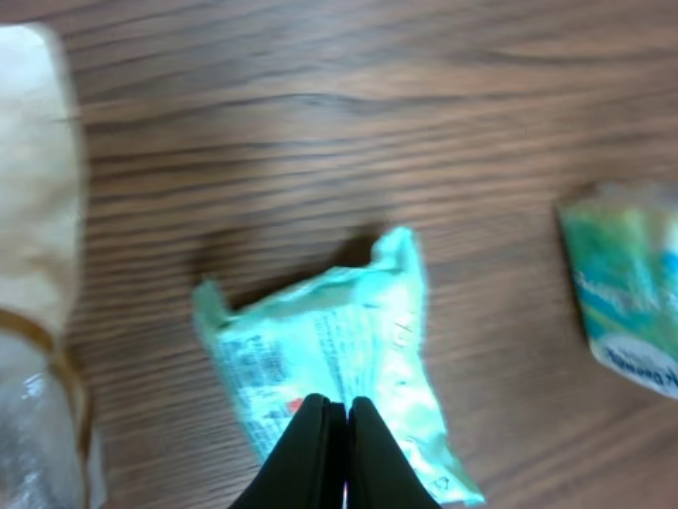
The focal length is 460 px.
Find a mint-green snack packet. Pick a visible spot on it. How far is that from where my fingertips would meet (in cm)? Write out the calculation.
Where the fingertips would meet: at (334, 418), depth ≈ 9.5 cm
Mint-green snack packet: at (653, 235), depth ≈ 14.7 cm
Ahead = object depth − fingertip depth = 14.7 − 9.5 = 5.2 cm
Right of the fingertips ≈ 10.2 cm
Down from the fingertips ≈ -4.0 cm
Total distance = √(ahead² + right² + down²) = √(5.2² + 10.2² + (-4.0)²) = 12.1 cm
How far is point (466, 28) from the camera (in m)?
0.158
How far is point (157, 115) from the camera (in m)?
0.143
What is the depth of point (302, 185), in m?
0.158
